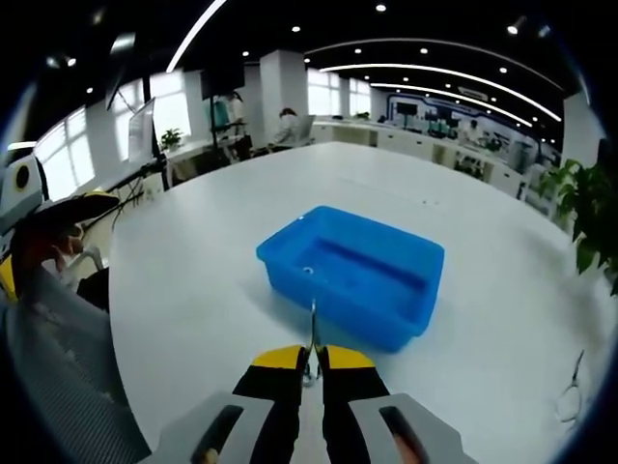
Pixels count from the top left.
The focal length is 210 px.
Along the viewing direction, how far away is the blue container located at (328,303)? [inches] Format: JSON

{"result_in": 6.7}

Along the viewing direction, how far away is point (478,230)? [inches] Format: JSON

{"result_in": 12.4}

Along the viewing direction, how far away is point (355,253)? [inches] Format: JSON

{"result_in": 10.2}

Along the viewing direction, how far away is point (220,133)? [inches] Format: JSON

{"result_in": 73.5}

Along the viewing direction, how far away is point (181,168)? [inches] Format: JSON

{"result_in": 93.7}

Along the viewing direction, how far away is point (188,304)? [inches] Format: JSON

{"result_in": 7.9}

